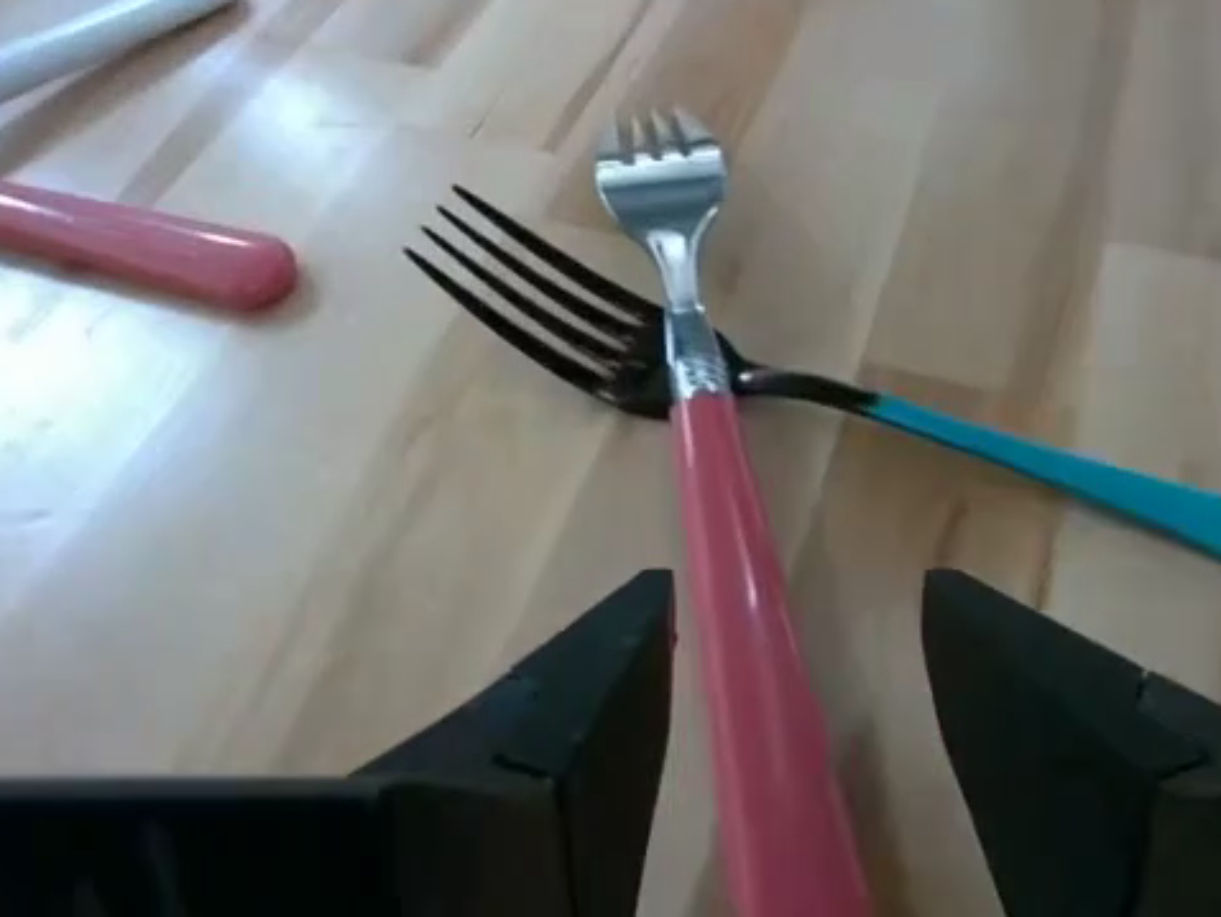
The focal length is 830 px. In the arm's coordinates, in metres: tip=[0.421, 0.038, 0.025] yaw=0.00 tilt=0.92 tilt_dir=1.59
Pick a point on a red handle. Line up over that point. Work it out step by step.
Red handle: at (226, 266)
Where the gripper would land: (804, 670)
Offset right in the picture ≈ -0.124 m
Offset up in the picture ≈ 0.094 m
Picture right, in the arm's axes = (cos(yaw), sin(yaw)) = (cos(0.00), sin(0.00)) = (1.000, 0.000)
Picture up, in the arm's axes = (-sin(yaw), cos(yaw)) = (0.000, 1.000)
Move = offset right × picture right + offset up × picture up = -0.124 × (1.000, 0.000) + 0.094 × (0.000, 1.000) = (-0.124, 0.094) m
New position = tip + move = (0.421, 0.038) + (-0.124, 0.094) = (0.297, 0.132) m
Distance to move = √((-0.124)² + 0.094²) = 0.156 m
Lined up to begin with (within 0.02 m)? 0.156 ≥ 0.02, so no
